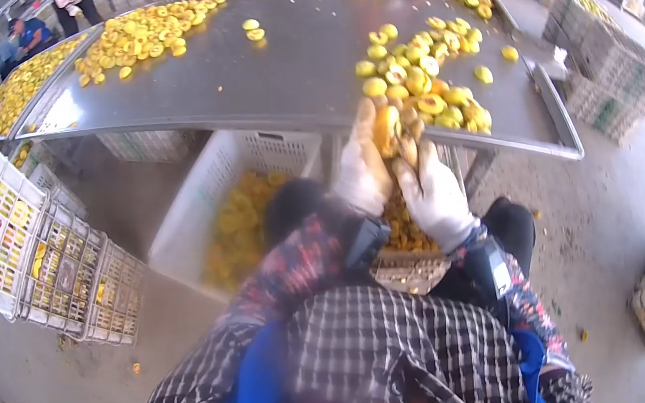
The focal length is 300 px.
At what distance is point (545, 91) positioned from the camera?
2.333 ft

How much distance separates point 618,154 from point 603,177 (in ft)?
0.885

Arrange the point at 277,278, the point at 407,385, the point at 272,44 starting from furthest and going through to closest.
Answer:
the point at 272,44
the point at 277,278
the point at 407,385

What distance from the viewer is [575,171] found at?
39.92 inches

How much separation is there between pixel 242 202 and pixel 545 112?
103.0 centimetres

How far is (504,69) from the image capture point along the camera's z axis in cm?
79.0

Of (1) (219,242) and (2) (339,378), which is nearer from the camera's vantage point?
(2) (339,378)

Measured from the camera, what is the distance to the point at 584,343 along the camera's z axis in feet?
2.200

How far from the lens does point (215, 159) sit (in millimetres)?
956

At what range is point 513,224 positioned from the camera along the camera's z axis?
1.445 feet

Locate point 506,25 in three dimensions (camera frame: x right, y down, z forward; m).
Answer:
(0.768, -0.759, 0.950)

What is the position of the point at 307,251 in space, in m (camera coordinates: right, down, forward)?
(-0.019, 0.061, 0.366)

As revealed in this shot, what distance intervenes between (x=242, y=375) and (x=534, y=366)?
0.868 ft

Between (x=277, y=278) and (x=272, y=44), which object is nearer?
(x=277, y=278)

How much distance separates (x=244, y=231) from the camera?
38.90 inches

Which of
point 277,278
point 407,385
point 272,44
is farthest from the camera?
point 272,44

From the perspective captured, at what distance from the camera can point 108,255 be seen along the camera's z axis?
2.695 feet

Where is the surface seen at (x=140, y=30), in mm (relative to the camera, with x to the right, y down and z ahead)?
(-941, -866, 1154)

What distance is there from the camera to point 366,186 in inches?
13.95

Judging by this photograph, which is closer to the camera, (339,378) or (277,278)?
(339,378)

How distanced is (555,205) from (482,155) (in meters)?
0.592

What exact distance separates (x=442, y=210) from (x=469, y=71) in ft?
2.296

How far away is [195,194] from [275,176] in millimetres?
313
